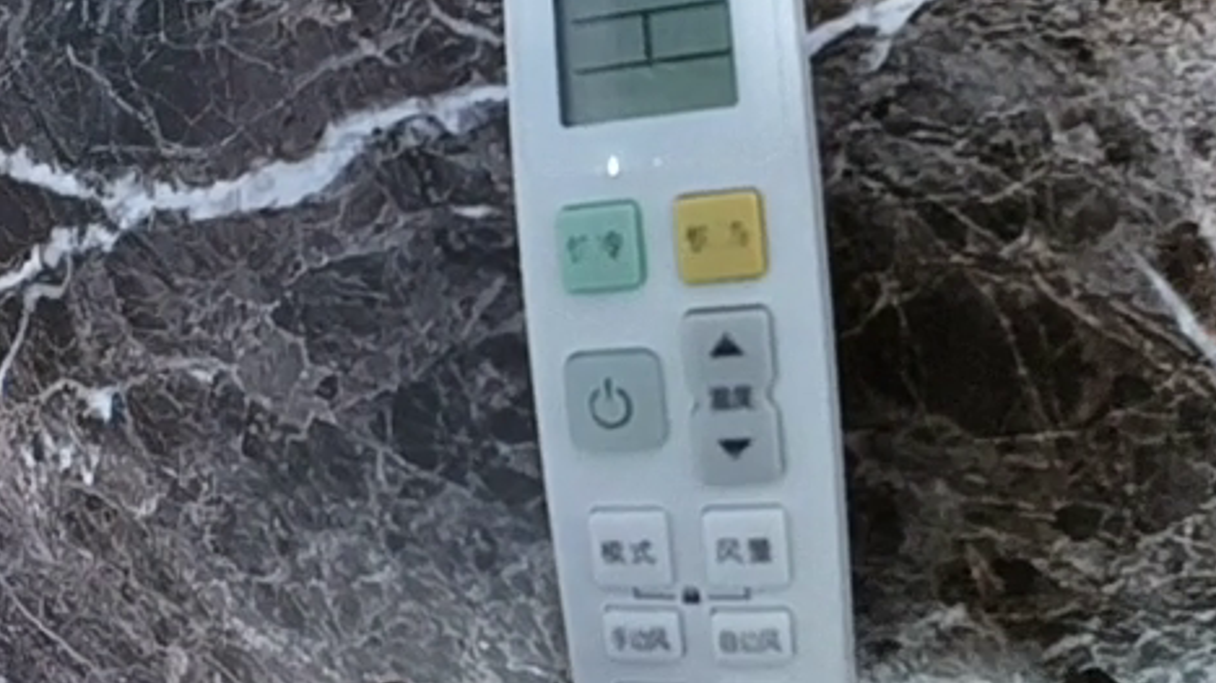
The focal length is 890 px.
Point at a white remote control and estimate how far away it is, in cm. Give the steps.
Location: (661, 112)
Opposite edges: (530, 339), (830, 314)
Apparent span = √((830 − 530)² + (339 − 314)²) = 301 px
Real span ≈ 3.5 cm
Distance from the camera = focal length × real span / apparent span = 890 × 3.5 / 301 = 10.3 cm
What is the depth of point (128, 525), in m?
0.143
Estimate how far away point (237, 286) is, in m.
0.135
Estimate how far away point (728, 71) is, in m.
0.099
